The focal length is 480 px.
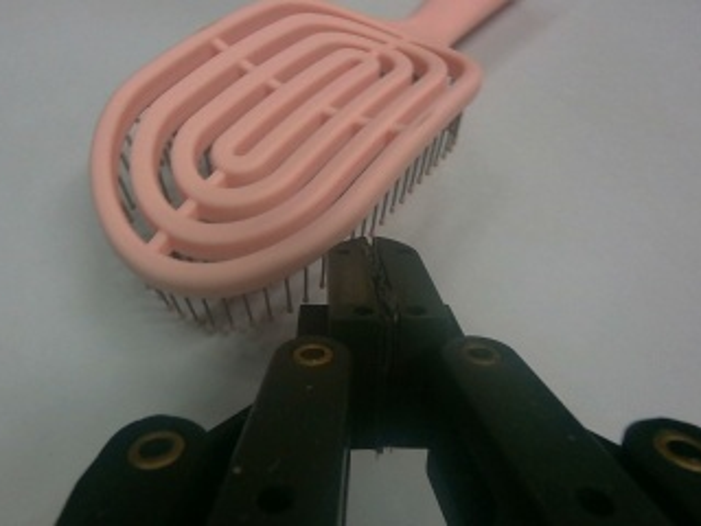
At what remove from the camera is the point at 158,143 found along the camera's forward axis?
10.1 cm

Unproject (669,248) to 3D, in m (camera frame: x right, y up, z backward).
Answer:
(0.103, 0.005, -0.159)

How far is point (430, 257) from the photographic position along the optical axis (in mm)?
144

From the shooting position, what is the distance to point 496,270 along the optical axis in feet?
0.474

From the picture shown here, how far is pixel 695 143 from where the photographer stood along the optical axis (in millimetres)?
190

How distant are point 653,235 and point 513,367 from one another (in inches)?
4.92

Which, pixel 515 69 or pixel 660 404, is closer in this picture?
pixel 660 404

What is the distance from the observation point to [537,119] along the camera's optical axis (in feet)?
0.607

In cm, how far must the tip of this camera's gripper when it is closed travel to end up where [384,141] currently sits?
3.7

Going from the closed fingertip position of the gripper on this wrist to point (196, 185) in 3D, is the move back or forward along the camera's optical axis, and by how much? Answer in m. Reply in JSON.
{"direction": "back", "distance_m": 0.018}

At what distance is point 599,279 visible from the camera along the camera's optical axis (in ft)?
0.487

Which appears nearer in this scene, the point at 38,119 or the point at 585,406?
the point at 585,406

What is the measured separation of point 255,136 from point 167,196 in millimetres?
23

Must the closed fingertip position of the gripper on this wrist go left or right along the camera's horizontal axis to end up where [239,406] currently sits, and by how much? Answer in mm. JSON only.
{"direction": "left", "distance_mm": 30}

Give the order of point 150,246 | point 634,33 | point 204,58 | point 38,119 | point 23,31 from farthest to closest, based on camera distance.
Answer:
point 634,33, point 23,31, point 38,119, point 204,58, point 150,246

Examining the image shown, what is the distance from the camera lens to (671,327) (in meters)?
0.143

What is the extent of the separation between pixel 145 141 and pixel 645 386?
0.140 meters

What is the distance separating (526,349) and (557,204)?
57 millimetres

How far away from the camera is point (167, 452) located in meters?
0.055

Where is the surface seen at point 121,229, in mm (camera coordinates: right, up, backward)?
(-47, 7, -94)

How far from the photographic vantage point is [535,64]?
204mm

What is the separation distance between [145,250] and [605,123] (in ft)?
0.580

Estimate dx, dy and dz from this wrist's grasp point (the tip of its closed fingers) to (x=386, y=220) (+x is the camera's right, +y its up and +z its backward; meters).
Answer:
(0.008, 0.021, -0.035)

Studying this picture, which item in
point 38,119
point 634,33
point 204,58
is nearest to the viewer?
point 204,58

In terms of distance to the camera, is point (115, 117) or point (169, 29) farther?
point (169, 29)

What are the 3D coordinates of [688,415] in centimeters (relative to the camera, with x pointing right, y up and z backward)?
(8.9, -4.0, -12.9)
